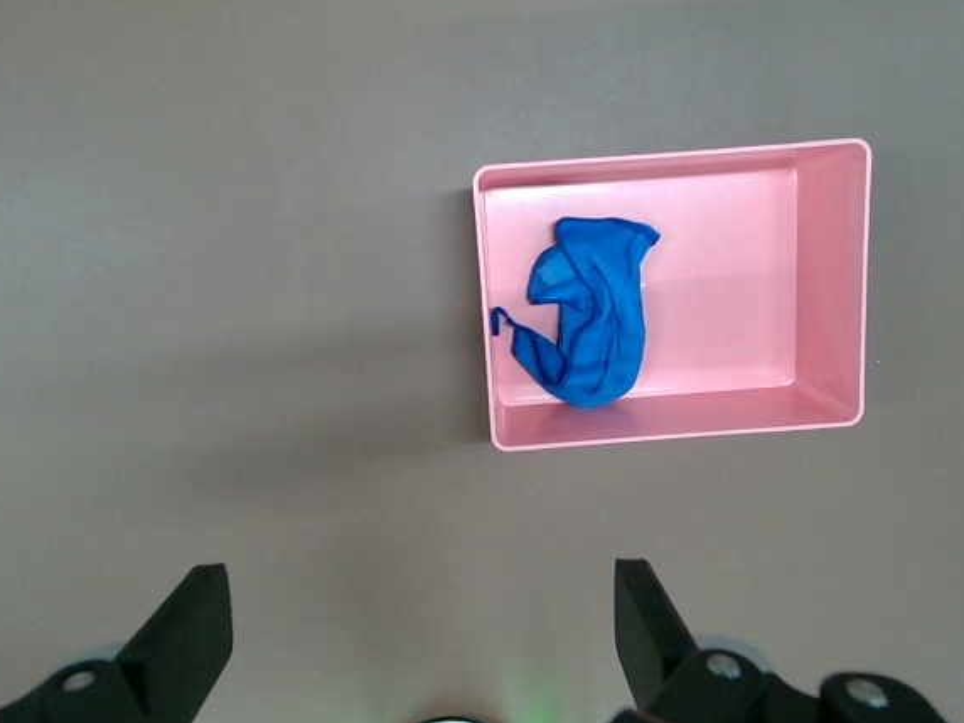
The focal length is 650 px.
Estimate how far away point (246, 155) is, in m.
0.615
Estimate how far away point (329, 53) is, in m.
0.597
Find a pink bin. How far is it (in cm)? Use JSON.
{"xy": [835, 283], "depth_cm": 57.4}
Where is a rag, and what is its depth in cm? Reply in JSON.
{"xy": [597, 312], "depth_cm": 60.7}
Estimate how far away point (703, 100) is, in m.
0.601
